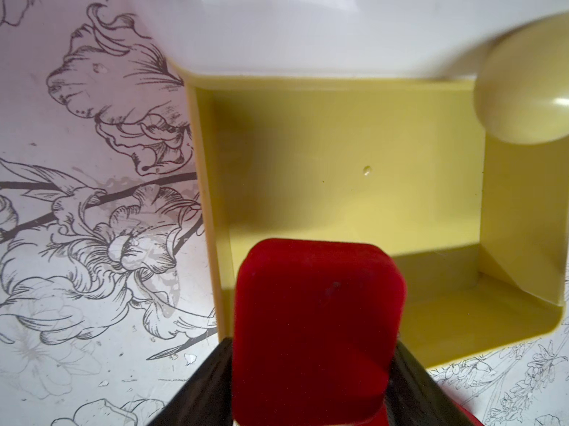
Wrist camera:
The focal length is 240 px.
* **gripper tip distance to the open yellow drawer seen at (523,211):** 158 millimetres
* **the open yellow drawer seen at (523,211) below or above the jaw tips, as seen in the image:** above
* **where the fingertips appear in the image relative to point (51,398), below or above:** above
